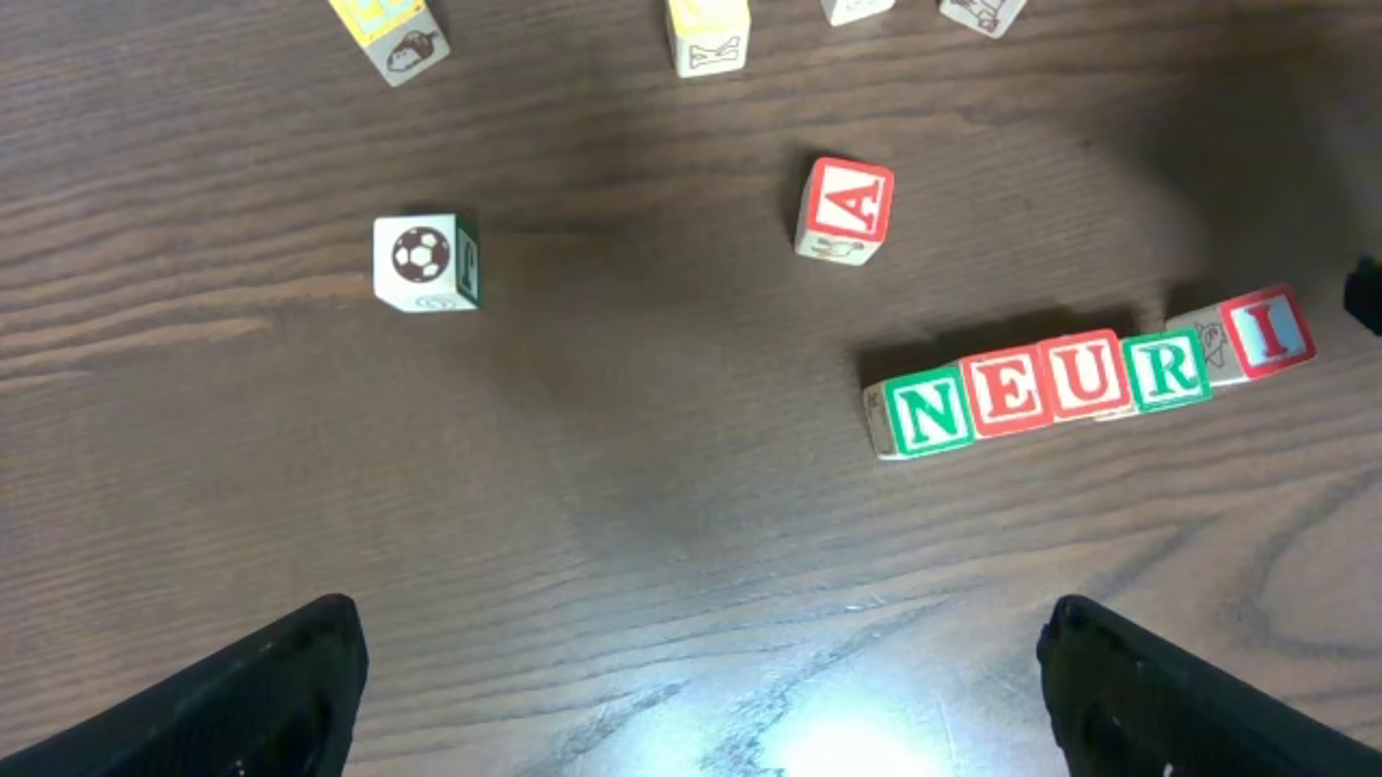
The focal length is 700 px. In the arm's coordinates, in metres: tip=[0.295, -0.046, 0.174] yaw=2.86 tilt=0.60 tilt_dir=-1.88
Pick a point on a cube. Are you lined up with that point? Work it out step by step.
Cube: pixel (424, 247)
Going straight down, the gripper lands at: (682, 545)
Error right in the picture ≈ -0.095 m
Error up in the picture ≈ 0.107 m
Picture right, in the arm's axes = (cos(yaw), sin(yaw)) = (cos(2.86), sin(2.86)) = (-0.961, 0.278)
Picture up, in the arm's axes = (-sin(yaw), cos(yaw)) = (-0.278, -0.961)
Move = error right * picture right + error up * picture up = -0.095 * (-0.961, 0.278) + 0.107 * (-0.278, -0.961) = (0.062, -0.129) m
Goal = tip + move = (0.295, -0.046) + (0.062, -0.129) = (0.357, -0.175) m
Length of the move = sqrt(0.062^2 + (-0.129)^2) = 0.143 m
Lined up (within 0.02 m)? 0.143 >= 0.02, so no
